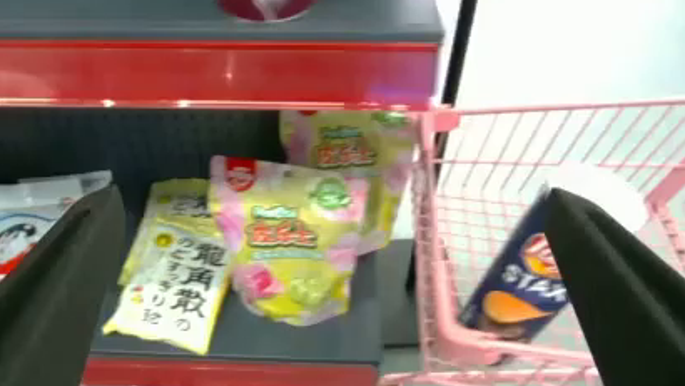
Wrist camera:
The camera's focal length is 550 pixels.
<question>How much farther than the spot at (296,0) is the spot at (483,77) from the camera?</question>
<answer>~66.7 inches</answer>
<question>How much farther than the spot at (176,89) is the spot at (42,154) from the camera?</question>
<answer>~17.2 inches</answer>
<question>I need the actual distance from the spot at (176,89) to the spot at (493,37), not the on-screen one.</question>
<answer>~81.3 inches</answer>
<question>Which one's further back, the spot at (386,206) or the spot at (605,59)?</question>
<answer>The spot at (605,59)</answer>
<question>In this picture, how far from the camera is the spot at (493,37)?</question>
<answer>~87.1 inches</answer>
